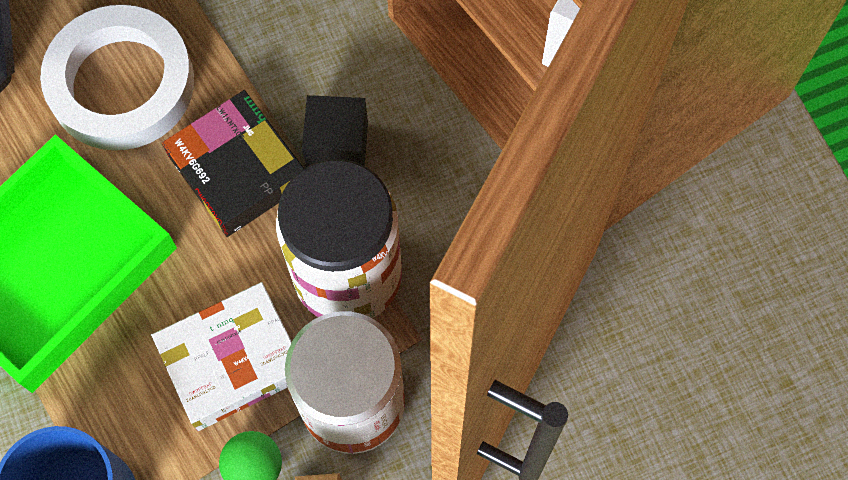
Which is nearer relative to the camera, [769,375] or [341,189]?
[341,189]

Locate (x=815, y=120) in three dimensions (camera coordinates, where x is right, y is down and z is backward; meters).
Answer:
(0.610, -0.186, -1.974)

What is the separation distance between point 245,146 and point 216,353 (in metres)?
0.16

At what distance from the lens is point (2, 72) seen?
3.218 ft

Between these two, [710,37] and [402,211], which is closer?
[710,37]

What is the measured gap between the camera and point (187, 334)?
0.89 meters

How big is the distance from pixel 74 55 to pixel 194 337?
0.833 feet

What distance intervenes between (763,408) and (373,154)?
1.128 ft

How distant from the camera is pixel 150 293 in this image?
3.060ft

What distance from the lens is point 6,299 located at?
0.93 meters

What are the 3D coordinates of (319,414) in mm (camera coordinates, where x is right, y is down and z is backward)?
(-65, 109, -791)

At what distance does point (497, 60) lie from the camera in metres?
0.99

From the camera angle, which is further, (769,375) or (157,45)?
(157,45)

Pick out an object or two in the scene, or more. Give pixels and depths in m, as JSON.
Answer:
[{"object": "box", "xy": [226, 356], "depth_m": 0.887}, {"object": "cube", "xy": [335, 129], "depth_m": 0.928}]

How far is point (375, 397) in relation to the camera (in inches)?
31.23

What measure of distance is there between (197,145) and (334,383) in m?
0.24

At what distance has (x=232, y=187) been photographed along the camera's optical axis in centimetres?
93.1

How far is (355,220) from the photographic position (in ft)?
2.66
